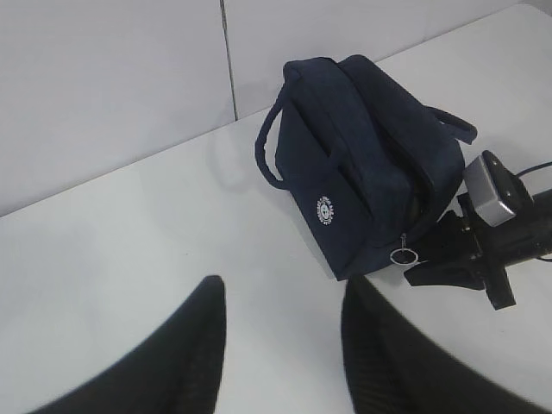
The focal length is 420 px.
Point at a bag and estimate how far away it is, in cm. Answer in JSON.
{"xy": [371, 166], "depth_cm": 39.4}
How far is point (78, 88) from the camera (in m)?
0.486
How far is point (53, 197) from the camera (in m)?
0.593
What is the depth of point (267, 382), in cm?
45.0
